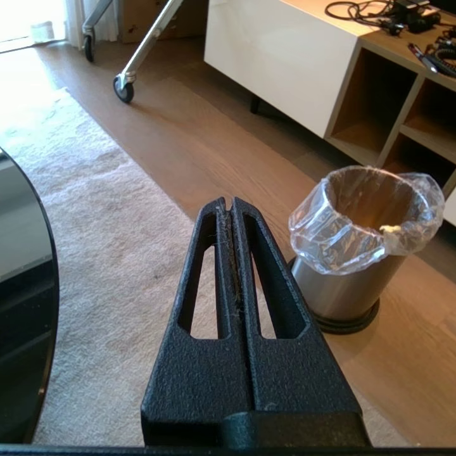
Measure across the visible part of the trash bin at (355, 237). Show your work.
Real size ~ 21.3 cm
Endpoints: (304, 200), (397, 268)
Size in the image = sqrt((397 - 304)**2 + (268 - 200)**2) = 115 px
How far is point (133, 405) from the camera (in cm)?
78.0
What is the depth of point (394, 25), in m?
1.029
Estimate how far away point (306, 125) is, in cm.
127.9
